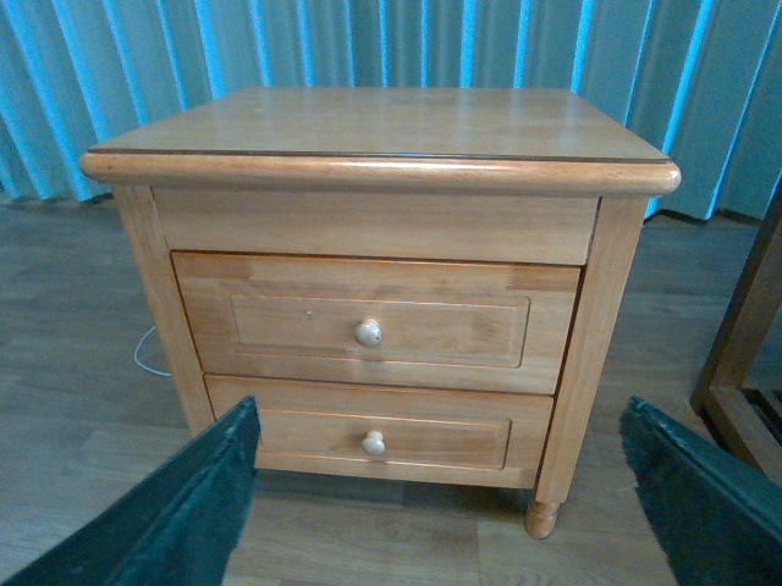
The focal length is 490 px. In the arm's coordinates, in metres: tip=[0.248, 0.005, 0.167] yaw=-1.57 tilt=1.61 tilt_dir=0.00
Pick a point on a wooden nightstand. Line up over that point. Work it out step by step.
Wooden nightstand: at (379, 183)
Where the gripper would land: below the picture
Error right in the picture ≈ -0.020 m
Error up in the picture ≈ 0.304 m
Picture right, in the arm's axes = (cos(yaw), sin(yaw)) = (cos(-1.57), sin(-1.57)) = (0.001, -1.000)
Picture up, in the arm's axes = (-sin(yaw), cos(yaw)) = (1.000, 0.001)
Move = error right × picture right + error up × picture up = -0.020 × (0.001, -1.000) + 0.304 × (1.000, 0.001) = (0.304, 0.020) m
Target = tip + move = (0.248, 0.005) + (0.304, 0.020) = (0.552, 0.025) m
Distance to move = √(0.304² + 0.020²) = 0.305 m
Already lined up (within 0.02 m)? 0.305 ≥ 0.02, so no
